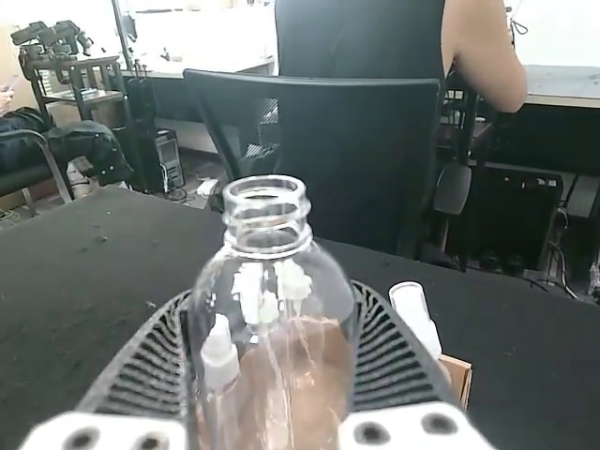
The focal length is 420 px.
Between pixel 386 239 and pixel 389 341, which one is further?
pixel 386 239

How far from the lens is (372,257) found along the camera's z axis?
1.620ft

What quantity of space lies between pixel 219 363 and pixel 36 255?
0.532m

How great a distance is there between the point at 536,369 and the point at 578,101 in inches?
53.68

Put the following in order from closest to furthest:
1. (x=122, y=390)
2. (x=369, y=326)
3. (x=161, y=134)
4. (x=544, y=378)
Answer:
(x=122, y=390) < (x=369, y=326) < (x=544, y=378) < (x=161, y=134)

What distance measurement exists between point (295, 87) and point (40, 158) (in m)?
1.501

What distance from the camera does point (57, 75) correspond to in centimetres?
201.3

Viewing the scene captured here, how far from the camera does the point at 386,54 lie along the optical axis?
2.313ft

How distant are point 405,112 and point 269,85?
0.218m

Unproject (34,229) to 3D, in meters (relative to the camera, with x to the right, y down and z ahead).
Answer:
(-0.365, 0.013, 0.601)

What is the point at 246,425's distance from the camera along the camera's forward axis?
0.396ft

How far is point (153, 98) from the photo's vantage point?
2.359 meters

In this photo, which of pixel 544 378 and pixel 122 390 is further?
pixel 544 378

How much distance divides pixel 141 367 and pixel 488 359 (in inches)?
13.50

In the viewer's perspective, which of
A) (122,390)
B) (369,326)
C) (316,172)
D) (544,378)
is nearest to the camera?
(122,390)

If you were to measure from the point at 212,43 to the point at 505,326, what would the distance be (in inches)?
93.70

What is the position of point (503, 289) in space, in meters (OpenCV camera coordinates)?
(0.214, 0.071, 0.436)

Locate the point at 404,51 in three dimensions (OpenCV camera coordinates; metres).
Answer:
(0.178, -0.272, 0.690)

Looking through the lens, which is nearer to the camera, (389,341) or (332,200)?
(389,341)

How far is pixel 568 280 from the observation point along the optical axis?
159.7cm

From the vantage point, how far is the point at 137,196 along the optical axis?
0.672m

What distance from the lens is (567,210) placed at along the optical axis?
1723 mm

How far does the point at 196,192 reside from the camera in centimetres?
233.7
